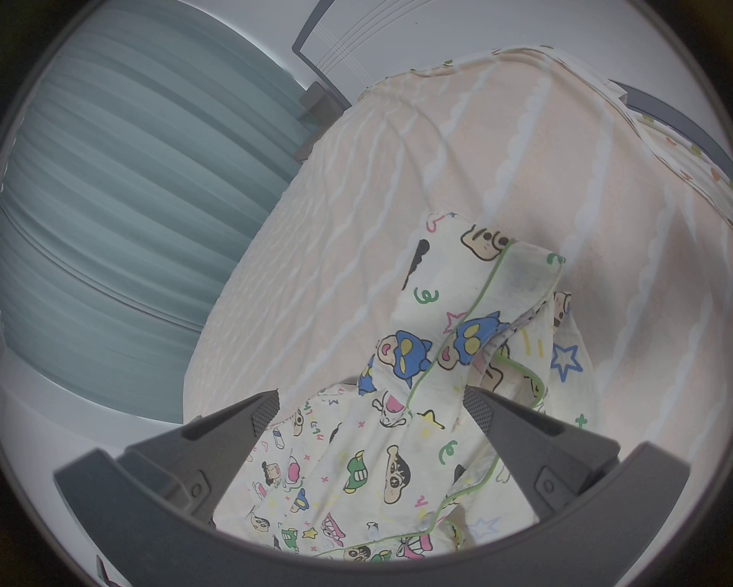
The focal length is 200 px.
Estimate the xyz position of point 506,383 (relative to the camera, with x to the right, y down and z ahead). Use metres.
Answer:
(0.095, 0.061, 0.109)

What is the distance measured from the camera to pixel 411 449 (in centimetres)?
13.2

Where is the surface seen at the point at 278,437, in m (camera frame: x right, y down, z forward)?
(-0.141, 0.230, 0.257)

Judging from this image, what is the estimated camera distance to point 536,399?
0.09 metres

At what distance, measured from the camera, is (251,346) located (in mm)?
433

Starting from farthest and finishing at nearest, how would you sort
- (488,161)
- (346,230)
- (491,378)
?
(346,230), (488,161), (491,378)

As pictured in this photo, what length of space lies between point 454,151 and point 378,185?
0.452ft

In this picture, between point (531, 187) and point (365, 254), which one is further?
point (365, 254)

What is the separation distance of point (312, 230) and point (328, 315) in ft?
0.76

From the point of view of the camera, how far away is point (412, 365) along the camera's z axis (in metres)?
0.15

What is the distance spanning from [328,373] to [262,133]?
4.420ft

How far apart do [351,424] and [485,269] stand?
0.623 feet

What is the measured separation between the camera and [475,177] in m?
0.15

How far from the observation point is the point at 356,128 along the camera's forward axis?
324 mm

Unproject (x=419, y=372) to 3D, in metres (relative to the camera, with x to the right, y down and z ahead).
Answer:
(0.040, 0.060, 0.140)

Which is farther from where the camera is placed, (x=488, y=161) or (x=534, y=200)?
(x=488, y=161)

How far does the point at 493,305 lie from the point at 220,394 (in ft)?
2.35

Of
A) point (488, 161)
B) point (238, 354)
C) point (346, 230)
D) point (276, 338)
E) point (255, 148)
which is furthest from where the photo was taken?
point (255, 148)

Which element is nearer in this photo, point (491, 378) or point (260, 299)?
point (491, 378)

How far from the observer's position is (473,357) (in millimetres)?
114

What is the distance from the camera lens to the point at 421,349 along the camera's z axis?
150mm

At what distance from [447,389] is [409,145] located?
0.863ft

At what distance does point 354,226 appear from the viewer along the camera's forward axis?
12.16 inches
